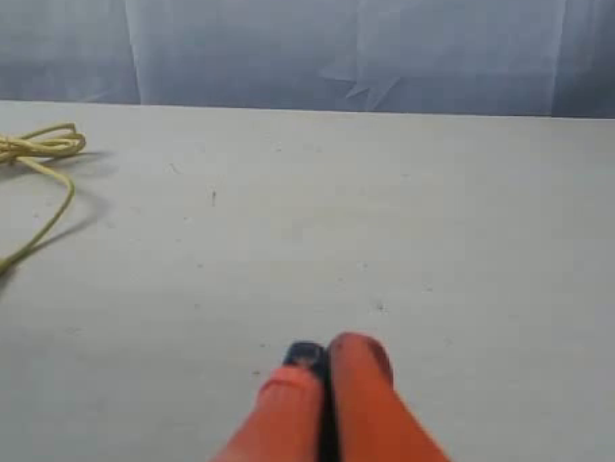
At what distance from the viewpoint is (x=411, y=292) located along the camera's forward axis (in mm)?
436

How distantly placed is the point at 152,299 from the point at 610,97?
0.57 meters

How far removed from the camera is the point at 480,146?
0.61 meters

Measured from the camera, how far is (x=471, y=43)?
70.8 cm

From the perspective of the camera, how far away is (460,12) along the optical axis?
690 millimetres

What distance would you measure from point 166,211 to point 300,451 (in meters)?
0.45

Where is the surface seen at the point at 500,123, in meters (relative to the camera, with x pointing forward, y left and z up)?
(0.657, -0.193, 0.107)

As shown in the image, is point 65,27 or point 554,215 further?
point 65,27

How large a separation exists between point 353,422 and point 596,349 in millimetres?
348

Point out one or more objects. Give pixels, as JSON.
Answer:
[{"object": "cable", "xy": [4, 147]}]

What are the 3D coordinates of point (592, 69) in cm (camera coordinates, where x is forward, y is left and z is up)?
(71.8, -31.2, 17.7)

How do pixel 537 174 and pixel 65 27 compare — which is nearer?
pixel 537 174

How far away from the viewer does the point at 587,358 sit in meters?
0.39

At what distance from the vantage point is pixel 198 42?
2.391 ft

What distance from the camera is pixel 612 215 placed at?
516mm

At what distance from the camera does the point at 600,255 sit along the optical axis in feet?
1.55

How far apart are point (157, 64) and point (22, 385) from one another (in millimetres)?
465

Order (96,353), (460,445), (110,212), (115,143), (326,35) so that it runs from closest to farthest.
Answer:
(460,445)
(96,353)
(110,212)
(115,143)
(326,35)
